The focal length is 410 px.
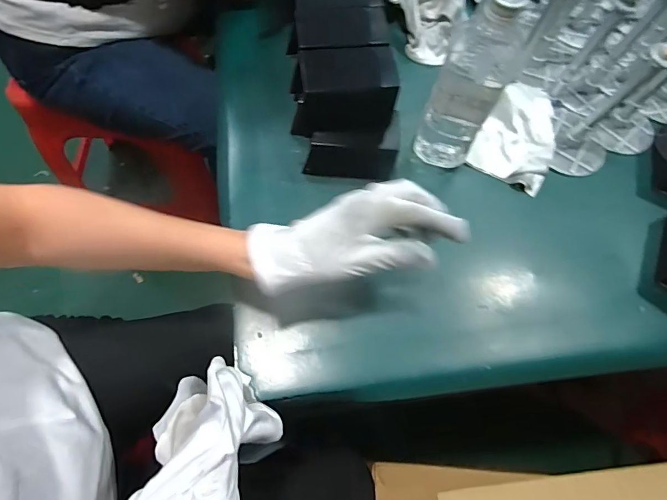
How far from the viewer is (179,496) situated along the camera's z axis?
263 millimetres

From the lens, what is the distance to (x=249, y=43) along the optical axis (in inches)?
22.17

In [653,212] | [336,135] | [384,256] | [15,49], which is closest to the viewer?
[384,256]

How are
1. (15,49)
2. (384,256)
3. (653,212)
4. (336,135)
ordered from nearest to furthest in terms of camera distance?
(384,256)
(336,135)
(653,212)
(15,49)

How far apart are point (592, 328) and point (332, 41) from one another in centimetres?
40.8

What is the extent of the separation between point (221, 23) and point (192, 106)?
0.132 meters

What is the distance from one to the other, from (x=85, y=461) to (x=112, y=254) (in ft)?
0.645

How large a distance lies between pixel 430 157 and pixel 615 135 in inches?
10.13

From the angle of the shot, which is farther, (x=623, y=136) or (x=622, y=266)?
(x=623, y=136)

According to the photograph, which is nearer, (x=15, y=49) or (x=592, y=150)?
(x=592, y=150)

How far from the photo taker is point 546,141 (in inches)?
20.49

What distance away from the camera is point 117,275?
3.824ft

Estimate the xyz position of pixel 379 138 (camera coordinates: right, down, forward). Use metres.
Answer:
(0.049, -0.119, 0.441)

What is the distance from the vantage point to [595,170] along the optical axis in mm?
520

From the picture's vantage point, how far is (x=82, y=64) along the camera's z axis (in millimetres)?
656

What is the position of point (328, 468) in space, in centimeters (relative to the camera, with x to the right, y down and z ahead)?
(-0.7, 30.3, 57.1)

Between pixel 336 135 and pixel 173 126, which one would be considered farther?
pixel 173 126

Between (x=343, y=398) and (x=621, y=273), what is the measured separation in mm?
341

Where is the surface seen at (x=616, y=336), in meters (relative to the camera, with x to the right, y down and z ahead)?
(0.300, 0.092, 0.443)

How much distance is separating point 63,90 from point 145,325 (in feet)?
1.493

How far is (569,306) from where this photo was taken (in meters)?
0.467

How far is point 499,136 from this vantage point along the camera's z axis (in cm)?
51.9

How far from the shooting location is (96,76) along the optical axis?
658mm
